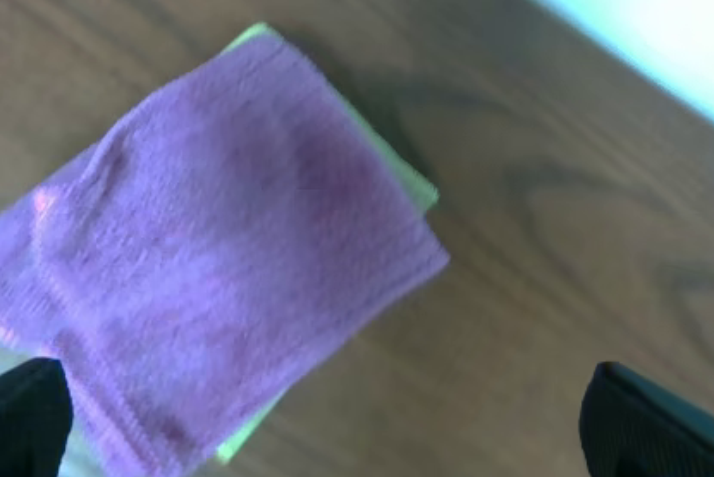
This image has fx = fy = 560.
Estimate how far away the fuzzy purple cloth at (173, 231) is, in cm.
19.6
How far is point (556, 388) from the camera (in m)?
0.29
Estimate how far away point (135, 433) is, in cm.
18.8
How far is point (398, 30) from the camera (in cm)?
29.9
